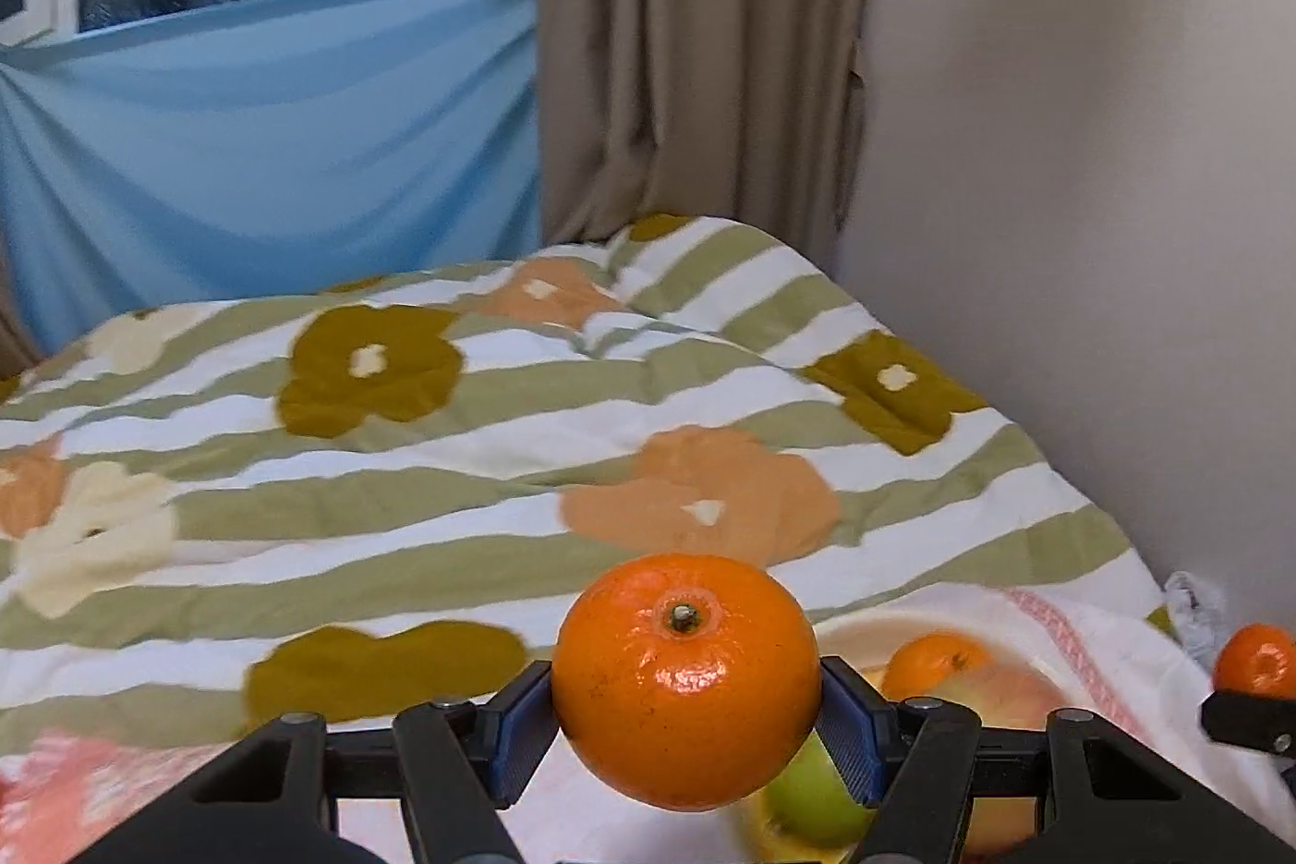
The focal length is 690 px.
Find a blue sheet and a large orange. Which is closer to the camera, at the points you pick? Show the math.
Blue sheet: at (302, 140), depth ≈ 100.1 cm
Large orange: at (687, 687), depth ≈ 12.3 cm
Compare the depths: 12.3 < 100.1
Closer to the camera: large orange
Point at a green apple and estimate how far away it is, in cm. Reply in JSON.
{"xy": [810, 804], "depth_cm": 25.2}
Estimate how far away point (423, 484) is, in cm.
68.2
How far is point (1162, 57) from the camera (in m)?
0.59
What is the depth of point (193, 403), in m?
0.74
